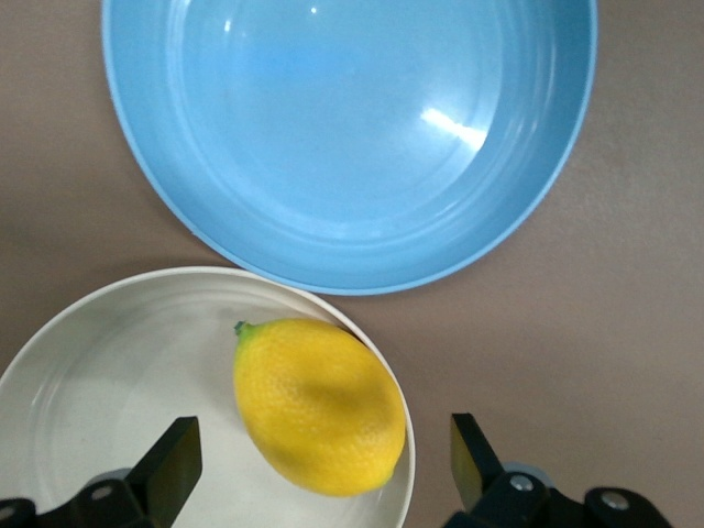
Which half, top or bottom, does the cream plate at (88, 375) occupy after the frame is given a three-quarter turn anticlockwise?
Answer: top
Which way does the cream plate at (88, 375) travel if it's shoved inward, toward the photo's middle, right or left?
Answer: right
